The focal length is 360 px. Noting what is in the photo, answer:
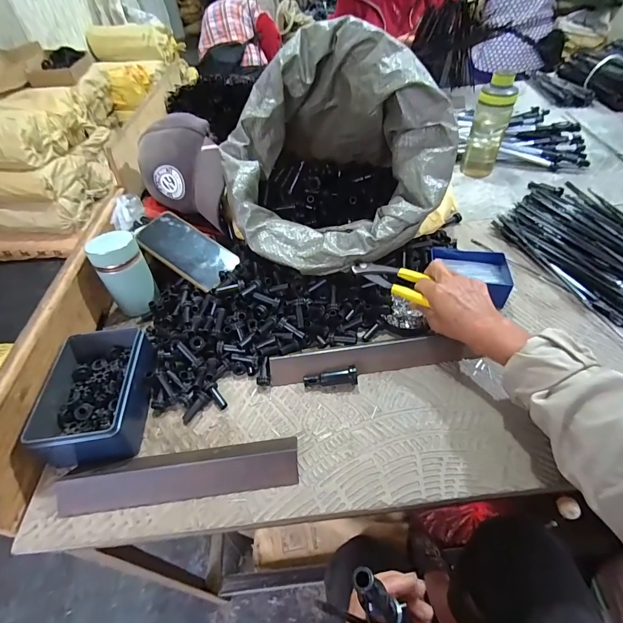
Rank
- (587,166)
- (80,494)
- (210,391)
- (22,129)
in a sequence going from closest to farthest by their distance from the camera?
(80,494) < (210,391) < (587,166) < (22,129)

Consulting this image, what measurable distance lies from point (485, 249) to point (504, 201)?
0.19 m

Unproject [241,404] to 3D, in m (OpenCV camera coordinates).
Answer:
(-0.086, 0.114, 0.437)

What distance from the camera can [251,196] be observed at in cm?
52.8

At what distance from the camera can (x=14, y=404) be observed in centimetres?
36.6

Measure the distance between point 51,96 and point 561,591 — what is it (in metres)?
3.02

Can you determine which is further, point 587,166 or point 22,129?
point 22,129

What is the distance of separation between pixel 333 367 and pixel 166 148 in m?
0.46

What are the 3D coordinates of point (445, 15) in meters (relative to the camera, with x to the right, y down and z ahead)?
(0.414, -0.913, 1.103)

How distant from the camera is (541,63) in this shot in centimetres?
216.9

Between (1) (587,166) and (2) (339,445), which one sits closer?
(2) (339,445)

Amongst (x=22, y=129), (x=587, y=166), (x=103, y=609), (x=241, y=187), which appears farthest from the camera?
(x=22, y=129)

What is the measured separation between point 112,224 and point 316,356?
1.347 ft

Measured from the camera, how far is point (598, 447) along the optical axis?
0.30 m

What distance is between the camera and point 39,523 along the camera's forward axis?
0.36 m

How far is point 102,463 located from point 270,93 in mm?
529

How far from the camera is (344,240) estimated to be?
488mm

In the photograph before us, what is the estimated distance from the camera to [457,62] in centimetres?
125.5

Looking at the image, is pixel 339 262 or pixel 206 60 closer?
pixel 339 262

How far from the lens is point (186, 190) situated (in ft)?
1.98

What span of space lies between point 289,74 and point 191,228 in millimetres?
272

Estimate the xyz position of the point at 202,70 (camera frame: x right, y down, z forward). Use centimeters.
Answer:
(-60.3, -133.6, 198.3)

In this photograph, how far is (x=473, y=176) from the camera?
0.84 m
